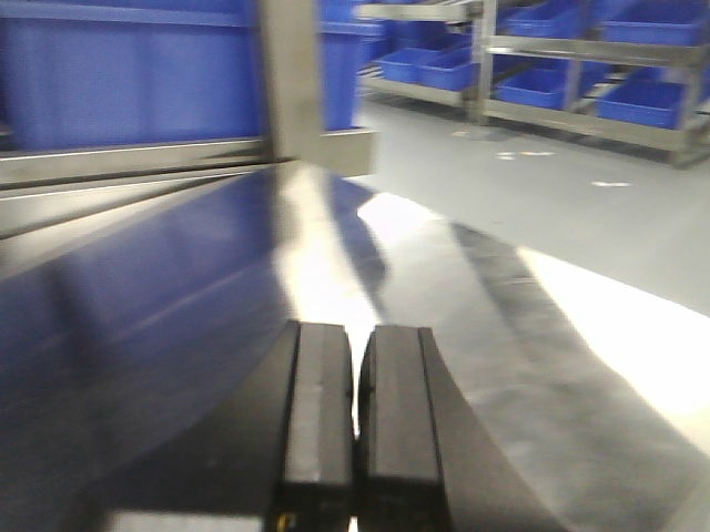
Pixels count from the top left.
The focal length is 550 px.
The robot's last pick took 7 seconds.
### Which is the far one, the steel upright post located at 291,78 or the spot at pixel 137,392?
steel upright post located at 291,78

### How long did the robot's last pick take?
7 seconds

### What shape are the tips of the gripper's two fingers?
They are roughly rectangular with flat, squared-off ends.

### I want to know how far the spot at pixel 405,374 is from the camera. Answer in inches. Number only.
3.7

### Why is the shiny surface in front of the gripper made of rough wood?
It isn't wood; it looks like smooth, reflective metal.

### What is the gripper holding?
The gripper isn't holding anything.

